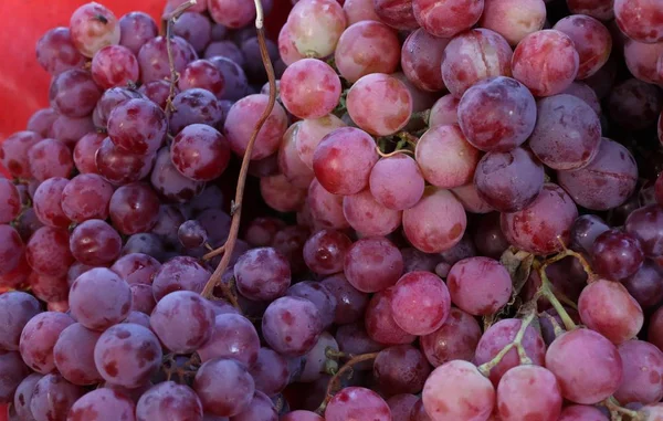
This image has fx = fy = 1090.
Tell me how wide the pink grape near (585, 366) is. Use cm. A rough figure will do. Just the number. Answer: 2
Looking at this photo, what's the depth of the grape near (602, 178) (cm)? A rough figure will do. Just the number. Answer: 32
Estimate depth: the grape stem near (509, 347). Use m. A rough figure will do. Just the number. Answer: 0.31
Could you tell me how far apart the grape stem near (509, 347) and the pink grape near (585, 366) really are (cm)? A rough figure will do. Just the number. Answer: 2
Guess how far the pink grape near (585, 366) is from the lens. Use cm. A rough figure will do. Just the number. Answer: 30
